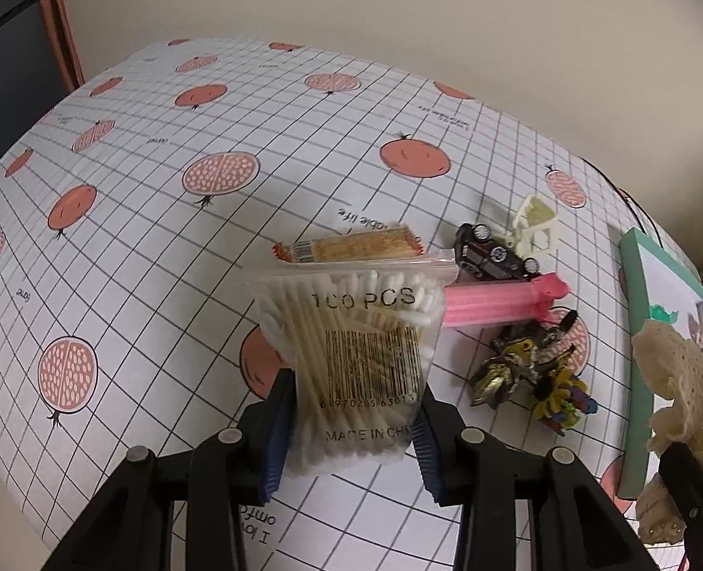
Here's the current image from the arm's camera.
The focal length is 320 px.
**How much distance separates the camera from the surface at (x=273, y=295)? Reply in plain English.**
In this image, the depth of the surface at (x=273, y=295) is roughly 0.120 m.

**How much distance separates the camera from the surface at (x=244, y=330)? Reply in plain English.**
In this image, the depth of the surface at (x=244, y=330) is roughly 0.188 m.

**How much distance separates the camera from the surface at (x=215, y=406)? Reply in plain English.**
In this image, the depth of the surface at (x=215, y=406) is roughly 0.163 m.

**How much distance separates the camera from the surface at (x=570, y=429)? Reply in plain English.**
In this image, the depth of the surface at (x=570, y=429) is roughly 0.174 m.

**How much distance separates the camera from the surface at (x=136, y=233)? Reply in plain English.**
In this image, the depth of the surface at (x=136, y=233) is roughly 0.214 m.

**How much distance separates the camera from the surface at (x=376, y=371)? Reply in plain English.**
In this image, the depth of the surface at (x=376, y=371) is roughly 0.102 m.

